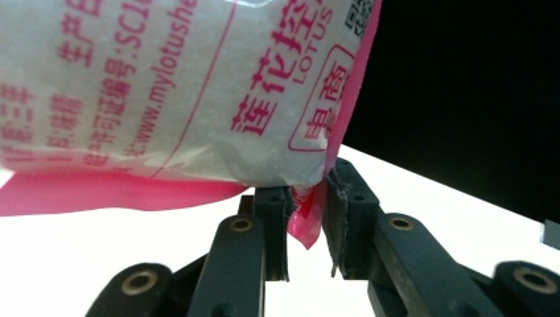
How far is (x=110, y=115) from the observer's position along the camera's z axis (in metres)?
0.06

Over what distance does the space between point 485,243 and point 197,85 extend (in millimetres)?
258

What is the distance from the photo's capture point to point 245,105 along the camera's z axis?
0.07 m

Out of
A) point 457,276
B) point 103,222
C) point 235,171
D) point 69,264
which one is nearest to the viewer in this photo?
point 457,276

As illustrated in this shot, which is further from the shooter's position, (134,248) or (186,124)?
(134,248)

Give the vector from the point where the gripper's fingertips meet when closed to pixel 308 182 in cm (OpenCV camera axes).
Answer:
(-0.2, 0.1, -2.7)

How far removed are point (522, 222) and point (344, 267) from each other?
0.27 meters

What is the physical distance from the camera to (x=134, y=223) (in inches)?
7.93

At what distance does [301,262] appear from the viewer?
0.614ft

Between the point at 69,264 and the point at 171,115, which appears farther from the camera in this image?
the point at 69,264

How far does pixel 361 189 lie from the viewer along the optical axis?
8.1cm

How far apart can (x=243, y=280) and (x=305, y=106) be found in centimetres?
4.3

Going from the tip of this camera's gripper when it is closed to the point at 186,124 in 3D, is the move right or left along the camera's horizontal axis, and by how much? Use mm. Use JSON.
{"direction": "left", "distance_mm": 31}

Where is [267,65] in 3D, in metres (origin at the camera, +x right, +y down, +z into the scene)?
(-0.002, -0.020, 0.062)

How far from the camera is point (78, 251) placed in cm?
17.5

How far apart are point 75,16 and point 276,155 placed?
50 millimetres

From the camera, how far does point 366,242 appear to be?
78mm

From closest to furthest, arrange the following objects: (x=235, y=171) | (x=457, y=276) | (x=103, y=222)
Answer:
(x=457, y=276)
(x=235, y=171)
(x=103, y=222)

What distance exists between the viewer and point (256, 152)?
0.07 metres

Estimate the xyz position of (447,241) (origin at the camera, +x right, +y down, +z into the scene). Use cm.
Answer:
(13.1, 6.5, 22.2)

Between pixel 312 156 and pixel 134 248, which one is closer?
pixel 312 156

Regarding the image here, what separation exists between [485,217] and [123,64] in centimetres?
30.7

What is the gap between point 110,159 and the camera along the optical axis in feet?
0.21

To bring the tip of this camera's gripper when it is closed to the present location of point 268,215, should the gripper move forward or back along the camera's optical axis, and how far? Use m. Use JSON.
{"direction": "back", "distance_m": 0.037}

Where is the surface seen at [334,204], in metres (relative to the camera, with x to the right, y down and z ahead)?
(0.016, 0.014, 0.083)

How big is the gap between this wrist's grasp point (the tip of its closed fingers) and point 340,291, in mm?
97

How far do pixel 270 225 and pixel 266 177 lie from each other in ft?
0.04
